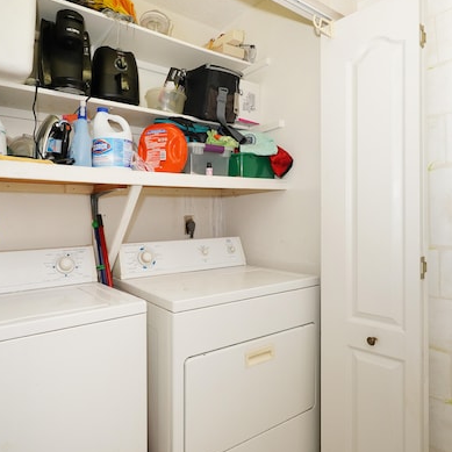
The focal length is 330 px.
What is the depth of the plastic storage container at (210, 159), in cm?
198.1
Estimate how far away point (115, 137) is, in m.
1.519
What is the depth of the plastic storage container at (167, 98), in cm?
203.9
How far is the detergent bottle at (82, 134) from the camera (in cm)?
150.6
